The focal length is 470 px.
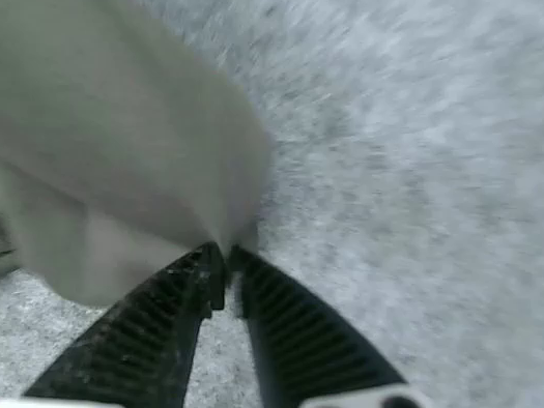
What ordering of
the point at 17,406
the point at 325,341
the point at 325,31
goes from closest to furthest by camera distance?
the point at 17,406, the point at 325,341, the point at 325,31

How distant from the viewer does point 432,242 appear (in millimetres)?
199

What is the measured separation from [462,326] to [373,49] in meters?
0.13

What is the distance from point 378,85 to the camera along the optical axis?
0.18 meters

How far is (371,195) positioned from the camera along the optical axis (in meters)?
0.19

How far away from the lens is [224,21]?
0.16 meters

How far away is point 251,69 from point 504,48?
93mm

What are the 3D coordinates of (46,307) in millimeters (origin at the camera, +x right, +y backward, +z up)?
(-93, -192, -43)

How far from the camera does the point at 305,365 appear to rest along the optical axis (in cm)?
9.2

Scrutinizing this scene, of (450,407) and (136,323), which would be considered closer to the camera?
(136,323)

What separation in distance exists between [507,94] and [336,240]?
85mm

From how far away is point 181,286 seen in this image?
117mm

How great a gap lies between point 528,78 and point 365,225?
0.08 m

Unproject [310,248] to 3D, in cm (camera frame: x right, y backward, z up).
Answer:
(1.6, -19.4, -1.8)

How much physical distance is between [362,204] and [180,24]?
0.10 m

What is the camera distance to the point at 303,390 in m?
0.09

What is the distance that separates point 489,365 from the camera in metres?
0.22

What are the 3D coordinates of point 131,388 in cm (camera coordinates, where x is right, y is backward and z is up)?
(-2.5, -8.3, -3.3)

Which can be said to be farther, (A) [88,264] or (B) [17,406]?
(A) [88,264]

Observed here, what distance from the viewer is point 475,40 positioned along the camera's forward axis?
6.86 inches

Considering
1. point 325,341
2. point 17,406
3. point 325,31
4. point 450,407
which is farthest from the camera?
point 450,407

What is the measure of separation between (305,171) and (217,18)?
0.07m

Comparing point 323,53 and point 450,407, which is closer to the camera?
point 323,53
